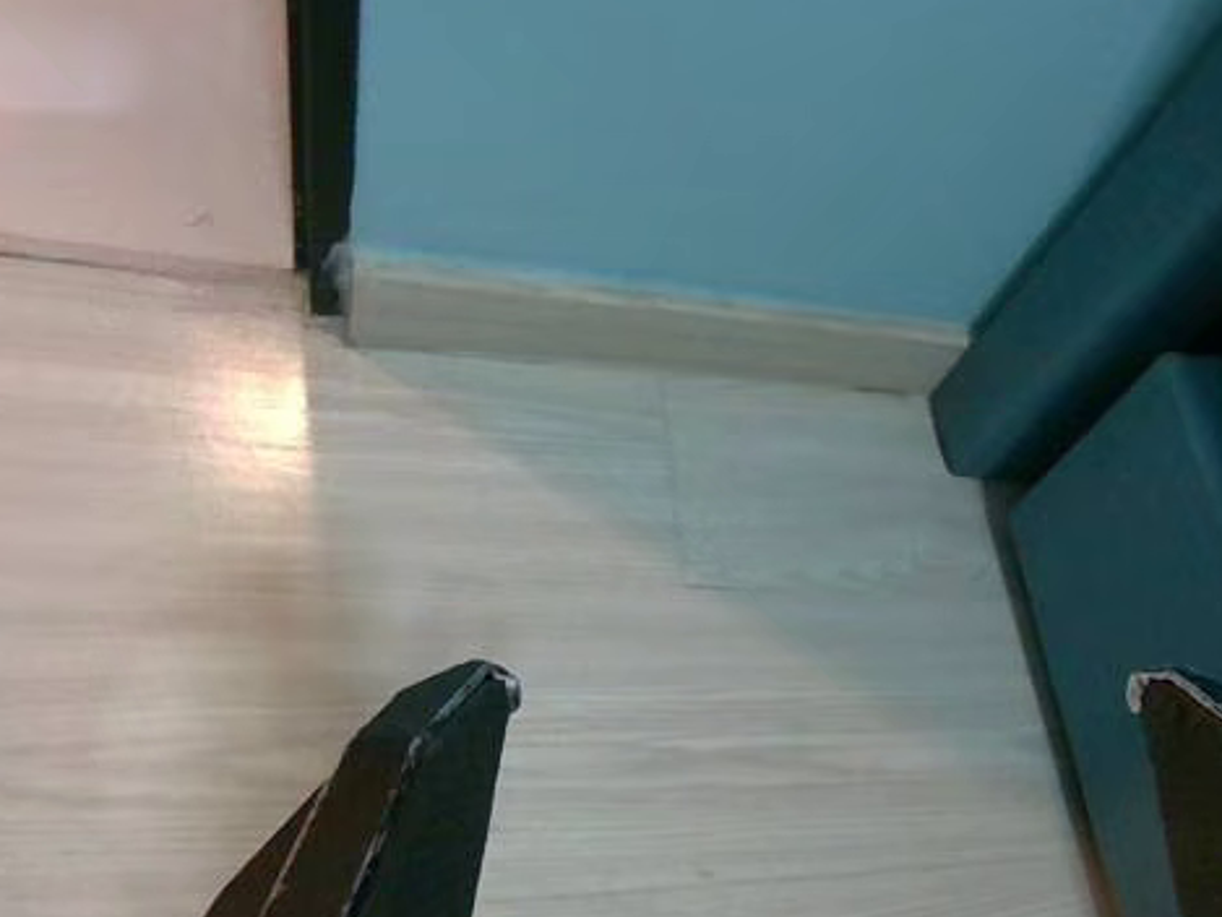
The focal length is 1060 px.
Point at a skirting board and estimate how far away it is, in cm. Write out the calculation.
Position in the image: (626, 329)
Endpoints: (342, 298), (944, 371)
Size in pixels = sqrt((944 - 342)^2 + (371 - 298)^2) = 606 px
Actual size: about 45.7 cm
Distance from the camera = focal length * actual size / size in pixels = 1060 * 45.7 / 606 = 79.9 cm
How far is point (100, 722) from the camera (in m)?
0.559
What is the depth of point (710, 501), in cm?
78.6
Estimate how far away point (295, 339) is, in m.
0.729
